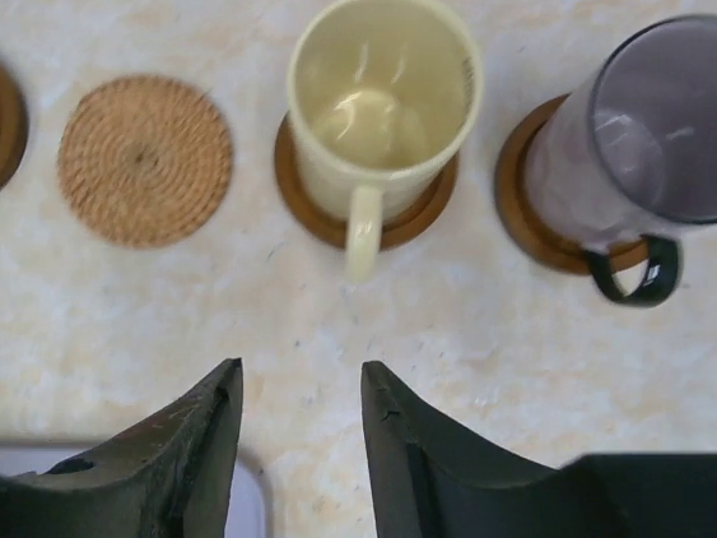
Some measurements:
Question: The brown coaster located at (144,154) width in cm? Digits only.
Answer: 10.8

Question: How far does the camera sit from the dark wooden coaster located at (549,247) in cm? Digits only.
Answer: 29.0

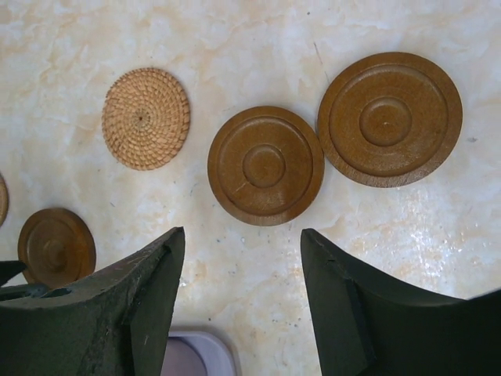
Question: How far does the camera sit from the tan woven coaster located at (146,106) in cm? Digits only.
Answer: 31.9

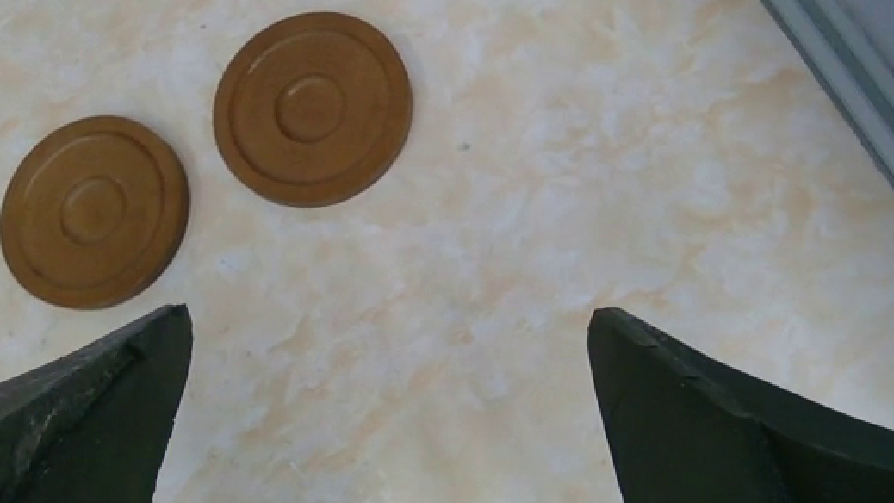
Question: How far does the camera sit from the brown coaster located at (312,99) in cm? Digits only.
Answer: 36.3

